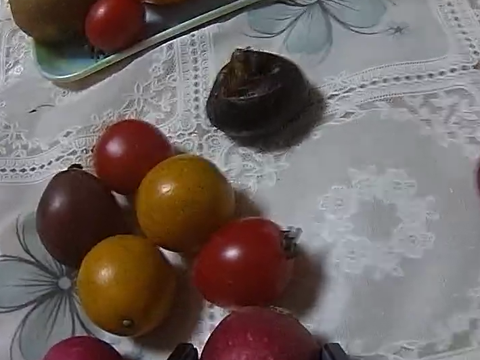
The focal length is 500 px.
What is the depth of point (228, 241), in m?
0.171
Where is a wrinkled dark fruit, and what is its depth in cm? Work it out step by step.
Position in the image: (261, 92)
Opposite edges: (230, 136), (283, 58)
Size in the image = √((283 − 230)² + (136 − 58)²) = 94 px
Real size ≈ 4.1 cm
Depth = focal length × real size / size in the image = 500 × 4.1 / 94 = 21.8 cm
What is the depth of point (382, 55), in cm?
21.8
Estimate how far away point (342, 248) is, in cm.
18.8
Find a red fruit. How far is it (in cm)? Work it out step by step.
Position in the image: (243, 266)
Opposite edges: (197, 254), (292, 271)
Size in the image = √((292 − 197)² + (271 − 254)²) = 97 px
Real size ≈ 3.3 cm
Depth = focal length × real size / size in the image = 500 × 3.3 / 97 = 17.0 cm
